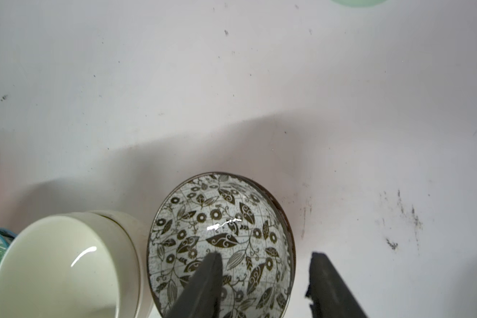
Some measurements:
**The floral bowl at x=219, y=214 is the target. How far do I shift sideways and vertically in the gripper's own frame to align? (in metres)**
0.041 left, then 0.080 down

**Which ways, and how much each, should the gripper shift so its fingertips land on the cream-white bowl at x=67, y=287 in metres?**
0.171 left, then 0.124 down, then 0.068 forward

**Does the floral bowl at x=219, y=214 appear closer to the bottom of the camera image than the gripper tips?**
no

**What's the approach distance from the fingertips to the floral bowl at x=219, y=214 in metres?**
0.106

